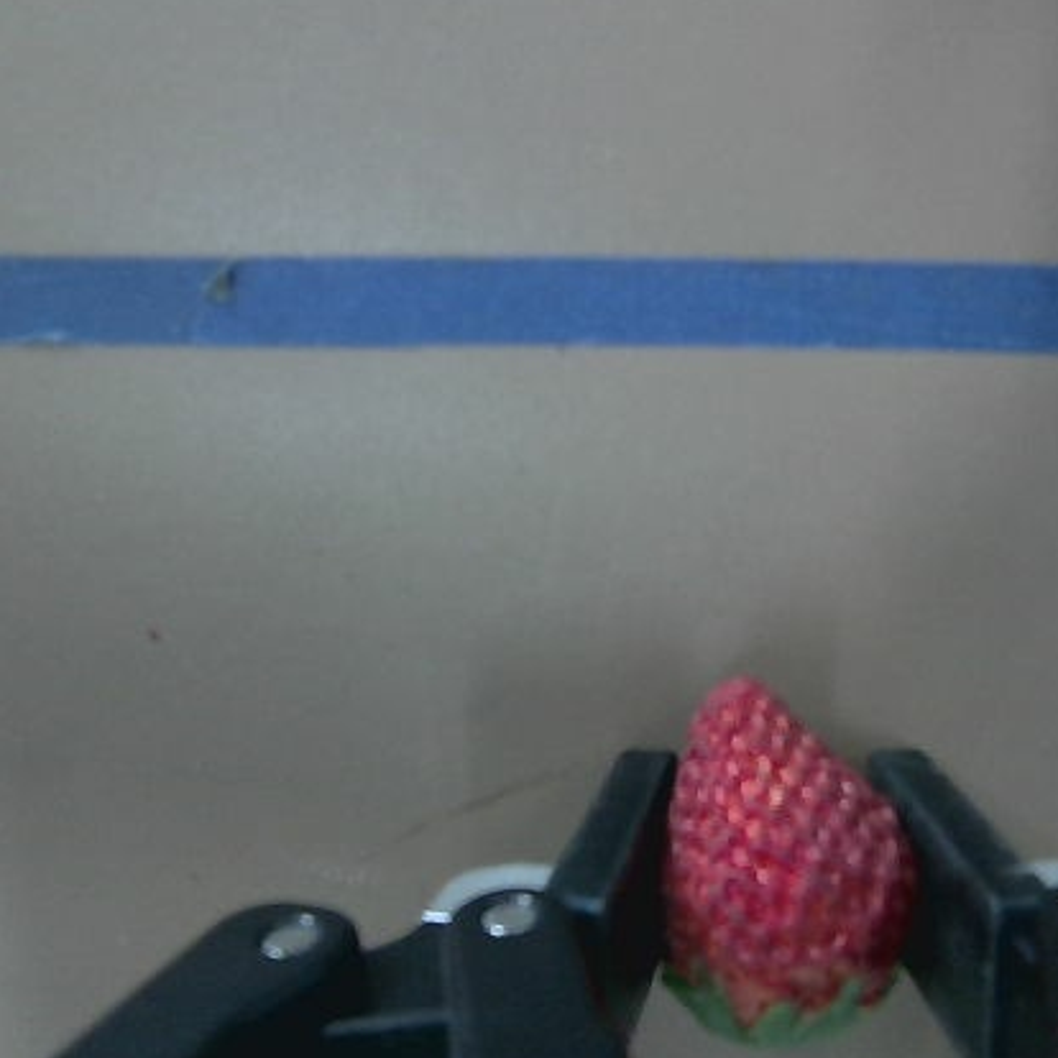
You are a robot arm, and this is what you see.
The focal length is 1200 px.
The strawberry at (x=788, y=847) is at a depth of 13 centimetres.
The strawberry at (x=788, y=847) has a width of 3 centimetres.
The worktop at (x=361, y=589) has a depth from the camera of 14 centimetres.
